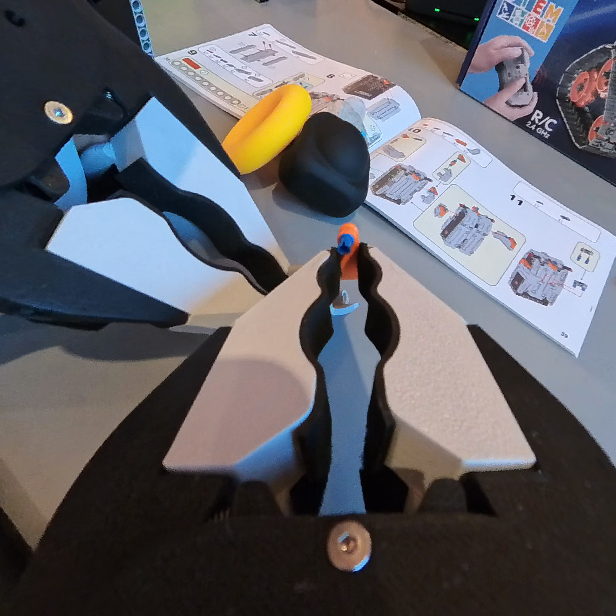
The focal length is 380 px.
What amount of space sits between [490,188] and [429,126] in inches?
2.85

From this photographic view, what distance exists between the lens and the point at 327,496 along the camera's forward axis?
0.517ft

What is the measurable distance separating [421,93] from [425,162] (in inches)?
4.50

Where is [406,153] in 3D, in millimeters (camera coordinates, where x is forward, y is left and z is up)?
(262, -76, 116)

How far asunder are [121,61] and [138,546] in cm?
13.0

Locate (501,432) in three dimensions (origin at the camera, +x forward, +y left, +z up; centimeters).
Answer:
(6.6, -3.6, -2.2)

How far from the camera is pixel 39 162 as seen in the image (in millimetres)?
96

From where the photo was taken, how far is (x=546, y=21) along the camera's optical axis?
25.2cm

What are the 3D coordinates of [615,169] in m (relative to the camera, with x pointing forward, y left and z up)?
(0.276, -0.261, 0.118)

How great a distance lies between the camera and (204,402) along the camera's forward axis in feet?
0.263

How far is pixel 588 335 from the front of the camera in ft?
0.674

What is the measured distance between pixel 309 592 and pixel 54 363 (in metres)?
0.165

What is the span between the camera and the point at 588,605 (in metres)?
0.043

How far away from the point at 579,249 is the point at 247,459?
274 mm

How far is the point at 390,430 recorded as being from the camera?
7.0cm

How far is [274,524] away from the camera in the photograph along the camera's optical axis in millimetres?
56

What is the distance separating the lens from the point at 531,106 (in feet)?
0.968
